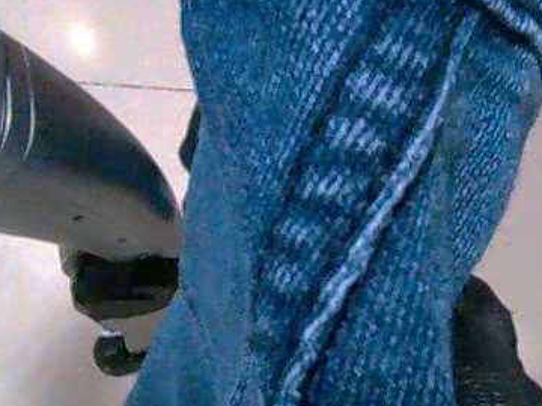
How far from the spot at pixel (x=268, y=256) is the spot at pixel (x=234, y=110) in m? Answer in a sentence.
The real-world distance between the spot at pixel (x=234, y=110) and the spot at pixel (x=268, y=256) is approximately 0.016 m.
Determine whether the spot at pixel (x=12, y=396) is positioned farther from the camera than the spot at pixel (x=268, y=256).
Yes.
Where along the depth axis is the spot at pixel (x=496, y=390), counting from the camera in m? Answer in a sentence.
Measured from the camera, the spot at pixel (x=496, y=390) is 0.059 m away.
Which is nearer in depth, the spot at pixel (x=401, y=298) or the spot at pixel (x=33, y=90)? Answer in a sentence.
Of the spot at pixel (x=33, y=90) and the spot at pixel (x=401, y=298), the one nearer the lens is the spot at pixel (x=401, y=298).
What depth would a depth sensor at the camera report for the spot at pixel (x=234, y=110) in m? Answer in a sentence.
The distance between the lens and the spot at pixel (x=234, y=110) is 0.065 m.
Is the spot at pixel (x=461, y=242) more distant from the camera than 0.03 m?
Yes.
What's the straight distance from the spot at pixel (x=461, y=242) over to the spot at pixel (x=12, y=396) in m? Answer in a sentence.
The distance separating the spot at pixel (x=461, y=242) and the spot at pixel (x=12, y=396) is roughly 0.810 m.
